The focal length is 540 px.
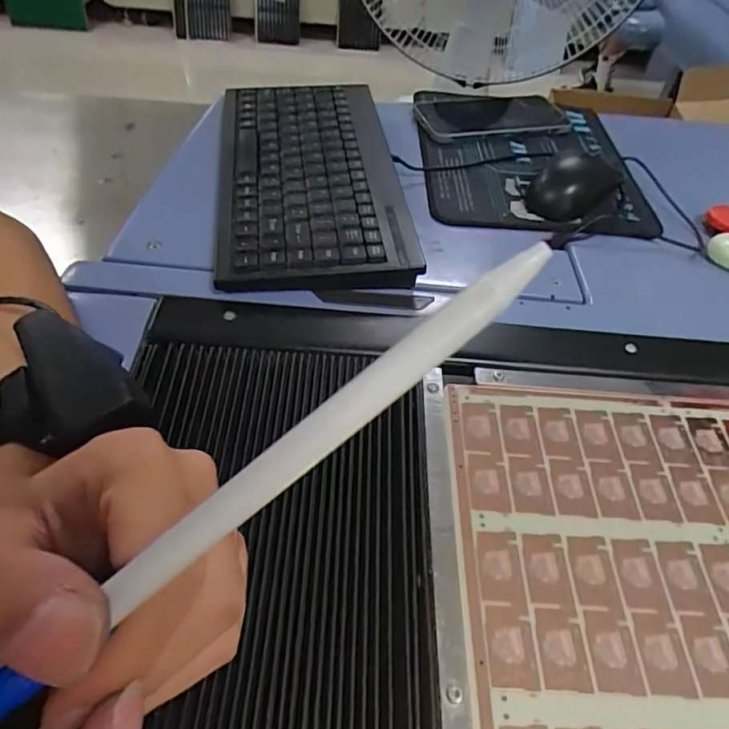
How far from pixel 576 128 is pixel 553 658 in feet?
1.740

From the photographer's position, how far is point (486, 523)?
28.9 centimetres

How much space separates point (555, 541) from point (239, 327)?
232 millimetres

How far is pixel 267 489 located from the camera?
0.381 ft

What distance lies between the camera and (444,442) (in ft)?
1.042

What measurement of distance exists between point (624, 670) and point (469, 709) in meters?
0.076

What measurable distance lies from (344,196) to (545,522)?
280 millimetres

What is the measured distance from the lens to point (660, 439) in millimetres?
332

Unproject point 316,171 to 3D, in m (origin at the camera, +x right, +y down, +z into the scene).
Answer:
(-0.039, -0.159, 0.447)

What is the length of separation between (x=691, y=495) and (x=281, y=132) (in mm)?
424

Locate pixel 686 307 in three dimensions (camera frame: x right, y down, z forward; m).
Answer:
(0.284, -0.051, 0.478)

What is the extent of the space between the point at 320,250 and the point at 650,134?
52.1 centimetres

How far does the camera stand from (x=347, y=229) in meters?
0.395

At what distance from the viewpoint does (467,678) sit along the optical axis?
9.40 inches

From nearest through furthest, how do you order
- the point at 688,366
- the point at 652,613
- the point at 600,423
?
the point at 652,613 → the point at 600,423 → the point at 688,366

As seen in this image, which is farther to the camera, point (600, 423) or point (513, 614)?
point (600, 423)

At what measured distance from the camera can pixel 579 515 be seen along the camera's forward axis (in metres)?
0.297

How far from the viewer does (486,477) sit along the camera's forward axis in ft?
1.004

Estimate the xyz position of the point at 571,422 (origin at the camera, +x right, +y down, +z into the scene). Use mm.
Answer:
(129, 36, 336)

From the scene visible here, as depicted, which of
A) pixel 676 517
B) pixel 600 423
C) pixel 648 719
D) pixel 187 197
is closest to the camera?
pixel 648 719

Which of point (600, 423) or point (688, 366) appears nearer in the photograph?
point (600, 423)

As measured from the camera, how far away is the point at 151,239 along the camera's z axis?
411mm

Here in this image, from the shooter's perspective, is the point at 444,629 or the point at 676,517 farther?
the point at 676,517
